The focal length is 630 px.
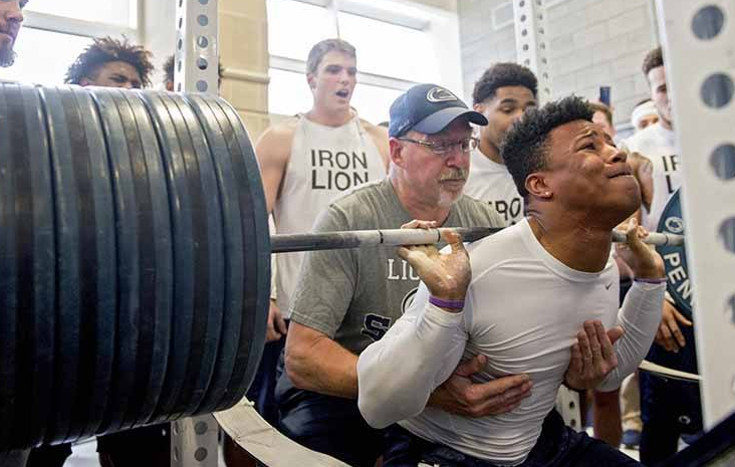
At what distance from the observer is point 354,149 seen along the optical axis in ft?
7.15

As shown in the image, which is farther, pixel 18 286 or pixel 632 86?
pixel 632 86

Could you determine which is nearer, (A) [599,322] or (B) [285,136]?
(A) [599,322]

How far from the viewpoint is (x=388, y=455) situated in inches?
50.2

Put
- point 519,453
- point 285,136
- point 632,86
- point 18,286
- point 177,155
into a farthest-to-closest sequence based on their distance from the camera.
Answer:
point 632,86 > point 285,136 > point 519,453 > point 177,155 > point 18,286

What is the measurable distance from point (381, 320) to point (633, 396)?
2028 mm

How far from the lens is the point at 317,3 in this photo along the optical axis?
5526 mm

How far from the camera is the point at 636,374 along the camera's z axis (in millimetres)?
2722

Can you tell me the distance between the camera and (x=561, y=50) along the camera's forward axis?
16.9 ft

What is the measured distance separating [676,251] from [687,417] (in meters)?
0.57

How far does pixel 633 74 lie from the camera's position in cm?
454

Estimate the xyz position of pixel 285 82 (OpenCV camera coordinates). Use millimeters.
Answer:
(-678, -1249, 5193)

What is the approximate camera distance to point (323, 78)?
2.23 m

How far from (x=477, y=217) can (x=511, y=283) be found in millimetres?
421

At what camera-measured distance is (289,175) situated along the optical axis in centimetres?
206

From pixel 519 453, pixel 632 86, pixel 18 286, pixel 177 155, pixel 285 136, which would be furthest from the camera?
pixel 632 86

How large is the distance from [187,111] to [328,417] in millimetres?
763

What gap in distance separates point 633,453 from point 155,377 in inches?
88.3

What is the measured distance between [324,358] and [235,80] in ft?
6.98

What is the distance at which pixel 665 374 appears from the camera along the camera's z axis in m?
1.67

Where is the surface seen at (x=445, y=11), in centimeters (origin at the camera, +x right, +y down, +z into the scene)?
(77, -219, 616)

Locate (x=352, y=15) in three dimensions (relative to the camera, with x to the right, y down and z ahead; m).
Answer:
(-0.13, -2.01, 5.77)

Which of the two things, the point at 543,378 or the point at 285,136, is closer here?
the point at 543,378
